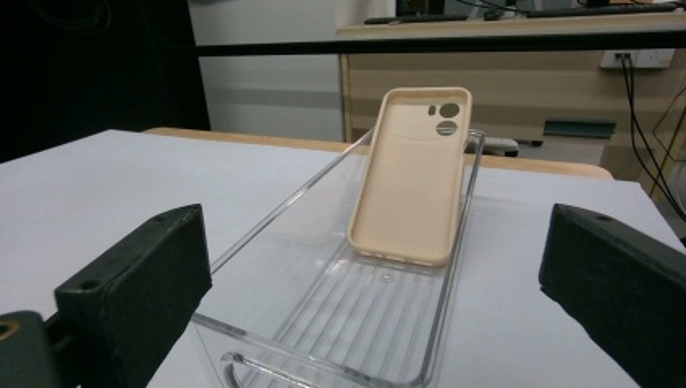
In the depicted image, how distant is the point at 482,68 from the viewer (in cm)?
129.1

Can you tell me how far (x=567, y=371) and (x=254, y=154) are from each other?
0.423m

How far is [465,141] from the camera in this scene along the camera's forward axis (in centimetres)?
29.0

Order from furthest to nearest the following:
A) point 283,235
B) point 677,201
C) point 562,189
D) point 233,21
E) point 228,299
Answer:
point 233,21, point 677,201, point 562,189, point 283,235, point 228,299

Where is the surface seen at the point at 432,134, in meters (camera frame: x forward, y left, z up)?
(0.310, -0.080, 0.052)

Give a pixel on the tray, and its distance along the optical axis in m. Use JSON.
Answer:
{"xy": [381, 322], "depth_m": 0.211}

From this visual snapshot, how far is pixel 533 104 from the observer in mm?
1280

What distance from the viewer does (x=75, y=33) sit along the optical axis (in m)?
1.256

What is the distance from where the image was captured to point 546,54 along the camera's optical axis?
119.2 centimetres

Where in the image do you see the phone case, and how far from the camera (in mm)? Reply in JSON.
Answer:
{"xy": [413, 177], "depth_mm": 290}

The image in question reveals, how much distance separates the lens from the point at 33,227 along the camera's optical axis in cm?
34.4

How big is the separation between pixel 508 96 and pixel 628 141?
42.7 centimetres

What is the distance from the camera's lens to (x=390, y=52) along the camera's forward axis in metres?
1.085

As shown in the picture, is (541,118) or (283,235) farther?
(541,118)

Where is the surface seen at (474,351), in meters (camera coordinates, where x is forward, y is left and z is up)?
(0.189, -0.072, -0.086)

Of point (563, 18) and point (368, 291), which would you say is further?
point (563, 18)

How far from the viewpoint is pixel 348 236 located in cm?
27.0

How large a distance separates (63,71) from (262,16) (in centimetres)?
77.5

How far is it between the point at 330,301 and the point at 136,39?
1.578 metres
